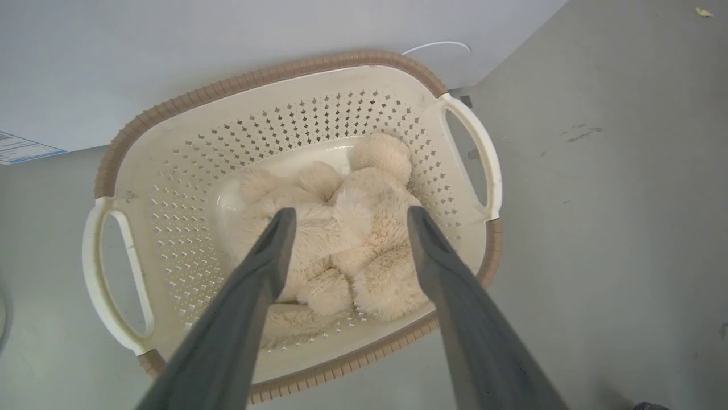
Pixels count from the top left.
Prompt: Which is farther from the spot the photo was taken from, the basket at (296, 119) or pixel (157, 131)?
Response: basket at (296, 119)

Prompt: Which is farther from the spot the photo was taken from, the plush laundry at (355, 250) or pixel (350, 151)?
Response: pixel (350, 151)

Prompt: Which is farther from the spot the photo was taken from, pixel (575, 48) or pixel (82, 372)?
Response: pixel (575, 48)

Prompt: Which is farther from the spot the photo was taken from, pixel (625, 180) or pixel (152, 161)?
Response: pixel (625, 180)

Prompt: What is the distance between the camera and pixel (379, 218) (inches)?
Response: 10.1

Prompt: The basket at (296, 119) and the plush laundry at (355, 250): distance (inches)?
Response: 6.1

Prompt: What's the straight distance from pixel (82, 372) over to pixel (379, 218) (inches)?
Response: 16.0

